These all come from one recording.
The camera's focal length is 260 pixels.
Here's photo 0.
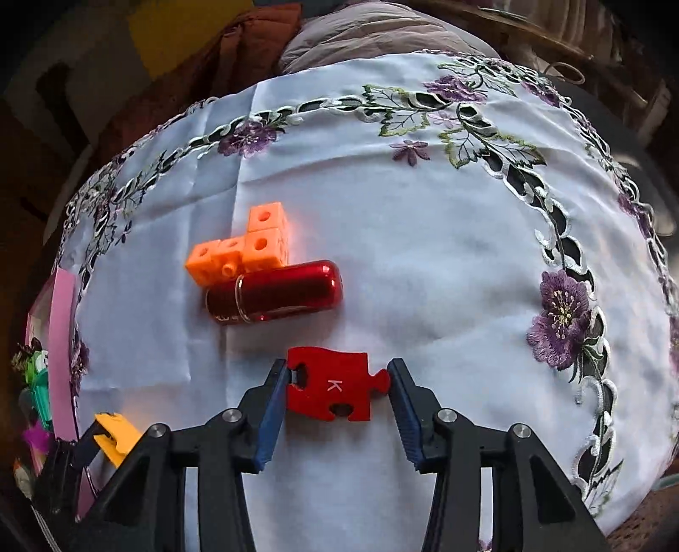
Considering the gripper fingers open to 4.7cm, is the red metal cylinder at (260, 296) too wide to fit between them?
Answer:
No
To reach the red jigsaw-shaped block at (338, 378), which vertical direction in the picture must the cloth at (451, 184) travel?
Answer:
Down
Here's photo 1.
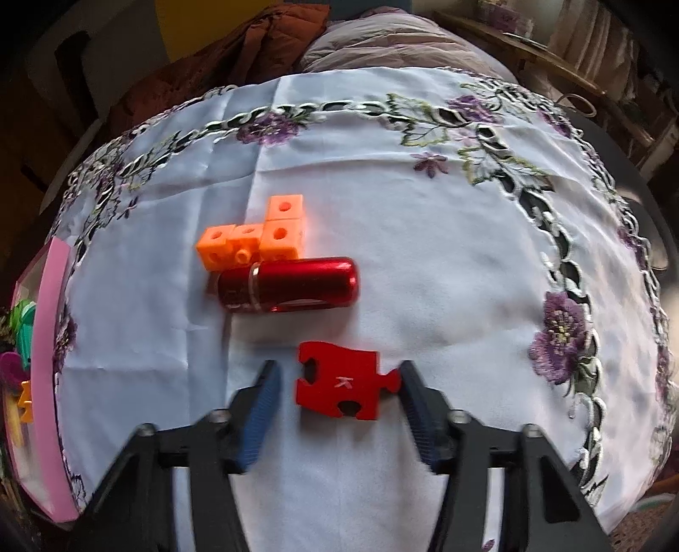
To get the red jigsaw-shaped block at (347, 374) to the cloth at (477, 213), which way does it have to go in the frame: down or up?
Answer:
Up
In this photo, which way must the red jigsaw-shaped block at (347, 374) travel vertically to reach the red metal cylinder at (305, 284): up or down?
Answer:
Up
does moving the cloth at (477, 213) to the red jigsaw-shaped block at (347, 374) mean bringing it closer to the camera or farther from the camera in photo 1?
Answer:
Closer
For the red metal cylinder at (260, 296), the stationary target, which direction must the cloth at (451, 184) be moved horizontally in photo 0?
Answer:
Left
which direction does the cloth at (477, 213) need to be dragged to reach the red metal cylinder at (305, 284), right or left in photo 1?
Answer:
Left
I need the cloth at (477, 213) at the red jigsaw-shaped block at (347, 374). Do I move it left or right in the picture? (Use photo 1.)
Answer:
Left
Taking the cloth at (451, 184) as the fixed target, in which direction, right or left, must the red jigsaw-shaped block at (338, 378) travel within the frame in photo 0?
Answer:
Right
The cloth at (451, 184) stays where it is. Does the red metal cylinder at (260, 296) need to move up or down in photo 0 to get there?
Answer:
Up
